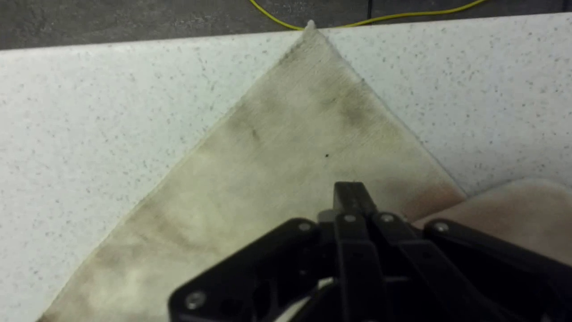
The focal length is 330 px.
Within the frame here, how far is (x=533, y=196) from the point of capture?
198mm

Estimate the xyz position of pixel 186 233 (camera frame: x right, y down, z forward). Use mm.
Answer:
(-71, 51, 233)

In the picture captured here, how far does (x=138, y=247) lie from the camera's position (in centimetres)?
23.8

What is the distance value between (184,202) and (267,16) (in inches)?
36.24

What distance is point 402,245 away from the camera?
10.3 cm

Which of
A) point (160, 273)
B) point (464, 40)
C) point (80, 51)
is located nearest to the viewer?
point (464, 40)

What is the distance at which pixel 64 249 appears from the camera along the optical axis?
0.809 ft

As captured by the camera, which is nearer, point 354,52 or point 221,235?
point 354,52

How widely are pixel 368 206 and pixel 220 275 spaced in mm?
71

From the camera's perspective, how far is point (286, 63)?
20.2 cm

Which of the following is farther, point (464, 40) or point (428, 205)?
point (428, 205)

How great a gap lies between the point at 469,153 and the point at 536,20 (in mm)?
81

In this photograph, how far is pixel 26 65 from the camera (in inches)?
8.53

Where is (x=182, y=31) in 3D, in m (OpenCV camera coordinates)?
(-0.333, -0.416, 1.052)

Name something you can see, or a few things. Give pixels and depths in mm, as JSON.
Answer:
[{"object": "cloth", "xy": [523, 214], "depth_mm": 197}]

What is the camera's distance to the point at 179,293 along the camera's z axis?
0.089m

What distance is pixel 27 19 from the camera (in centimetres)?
109.6

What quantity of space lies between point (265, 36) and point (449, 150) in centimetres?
13.4
